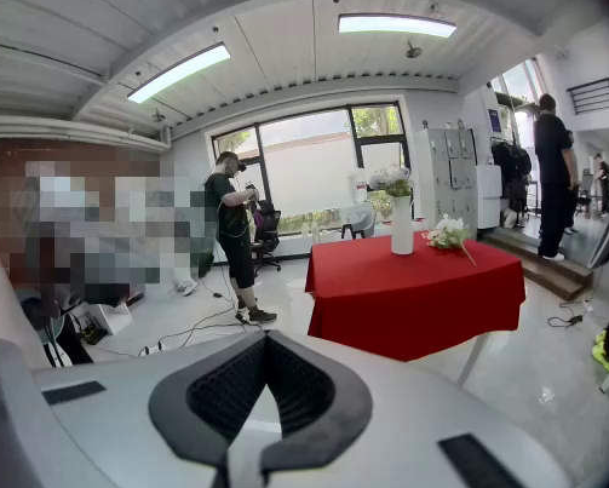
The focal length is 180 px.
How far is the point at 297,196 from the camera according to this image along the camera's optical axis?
3.354 metres

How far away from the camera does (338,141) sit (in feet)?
10.064

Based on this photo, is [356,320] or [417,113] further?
[417,113]

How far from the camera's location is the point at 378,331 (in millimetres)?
518

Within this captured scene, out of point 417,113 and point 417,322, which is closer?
point 417,322

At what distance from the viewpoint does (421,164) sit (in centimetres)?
265.2

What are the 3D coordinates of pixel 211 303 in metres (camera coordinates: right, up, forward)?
(-1.160, -0.765, 2.063)

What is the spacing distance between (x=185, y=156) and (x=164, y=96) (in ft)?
4.246

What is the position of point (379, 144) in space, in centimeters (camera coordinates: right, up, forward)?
(141.1, 177.9, 307.6)

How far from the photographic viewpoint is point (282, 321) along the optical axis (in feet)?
5.526

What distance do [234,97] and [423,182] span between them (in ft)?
11.021

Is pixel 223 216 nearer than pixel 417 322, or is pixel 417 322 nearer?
pixel 417 322

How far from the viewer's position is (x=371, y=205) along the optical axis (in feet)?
8.941

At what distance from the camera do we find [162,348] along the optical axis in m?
1.265

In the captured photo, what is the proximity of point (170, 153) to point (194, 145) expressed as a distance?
0.595 m

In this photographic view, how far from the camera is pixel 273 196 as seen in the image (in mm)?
3365

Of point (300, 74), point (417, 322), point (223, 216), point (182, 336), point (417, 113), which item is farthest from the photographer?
point (417, 113)

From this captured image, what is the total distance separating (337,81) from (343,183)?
1.734m

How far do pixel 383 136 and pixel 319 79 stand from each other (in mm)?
1475

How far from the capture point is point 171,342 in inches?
53.52

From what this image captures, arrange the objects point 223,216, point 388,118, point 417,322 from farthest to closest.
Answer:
point 388,118, point 223,216, point 417,322

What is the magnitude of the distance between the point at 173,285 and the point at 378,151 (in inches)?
160.93

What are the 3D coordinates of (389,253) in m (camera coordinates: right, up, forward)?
(0.378, -0.043, 0.804)
